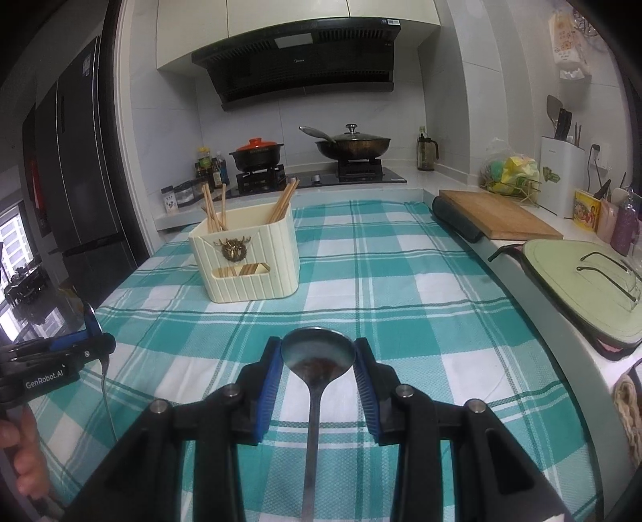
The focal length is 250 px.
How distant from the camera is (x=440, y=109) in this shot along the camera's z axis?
0.81 metres

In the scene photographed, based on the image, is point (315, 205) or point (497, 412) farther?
point (315, 205)

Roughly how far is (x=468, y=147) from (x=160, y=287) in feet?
3.41

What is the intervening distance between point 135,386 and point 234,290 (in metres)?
0.22

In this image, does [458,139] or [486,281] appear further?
[458,139]

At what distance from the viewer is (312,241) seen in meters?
0.56

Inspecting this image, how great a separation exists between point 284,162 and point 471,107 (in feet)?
3.15

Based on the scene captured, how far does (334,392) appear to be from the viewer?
0.23m

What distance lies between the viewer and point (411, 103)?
38.27 inches

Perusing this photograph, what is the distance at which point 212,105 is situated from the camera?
1.03 metres

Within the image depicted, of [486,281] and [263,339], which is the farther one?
[486,281]

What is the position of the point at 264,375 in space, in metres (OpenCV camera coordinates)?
(-0.020, 0.036, 0.085)

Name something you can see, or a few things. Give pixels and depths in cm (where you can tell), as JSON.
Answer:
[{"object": "green lid", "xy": [594, 289]}, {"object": "wooden cutting board", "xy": [497, 217], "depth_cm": 39.2}, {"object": "red-lidded pot", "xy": [257, 154], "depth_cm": 89.6}, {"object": "wok", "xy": [353, 144], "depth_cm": 80.2}]

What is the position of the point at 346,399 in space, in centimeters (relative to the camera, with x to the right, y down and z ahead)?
(2.9, 12.1, 22.4)

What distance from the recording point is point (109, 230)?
78.8 cm

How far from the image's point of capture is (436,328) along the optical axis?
28.6 centimetres

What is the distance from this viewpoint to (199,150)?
1.06m

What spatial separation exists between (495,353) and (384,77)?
3.979ft
